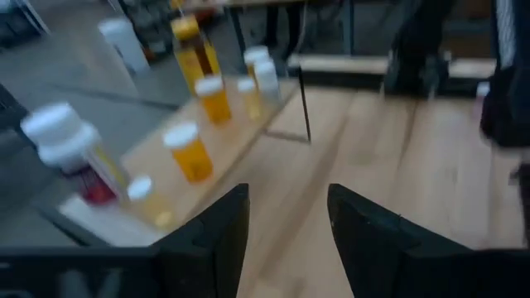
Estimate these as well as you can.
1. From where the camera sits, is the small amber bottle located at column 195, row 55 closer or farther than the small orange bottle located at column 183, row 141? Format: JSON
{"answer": "farther"}
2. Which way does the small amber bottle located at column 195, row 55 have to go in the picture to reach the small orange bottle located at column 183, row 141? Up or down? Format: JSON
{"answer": "down"}
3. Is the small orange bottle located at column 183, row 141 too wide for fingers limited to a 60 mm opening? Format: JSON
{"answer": false}
